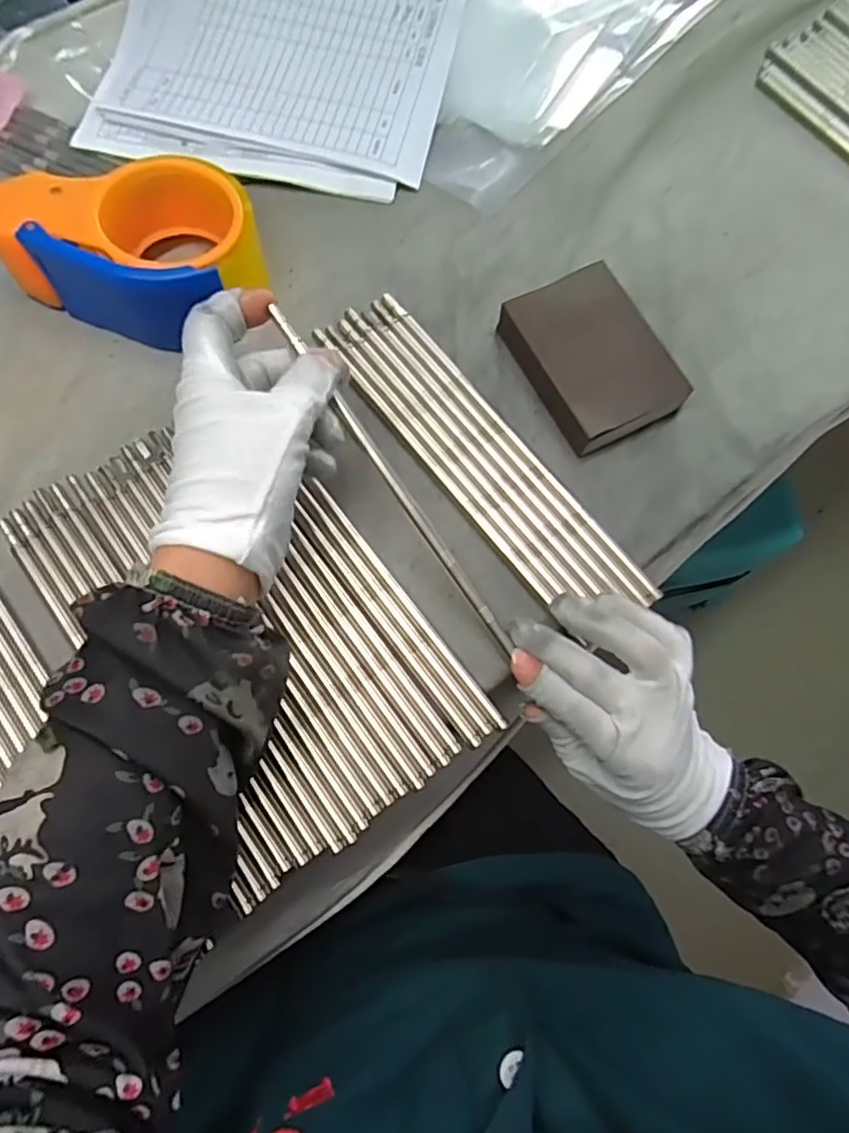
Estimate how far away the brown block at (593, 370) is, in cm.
35.5
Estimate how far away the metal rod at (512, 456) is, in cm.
35.0
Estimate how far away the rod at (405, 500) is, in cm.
30.3
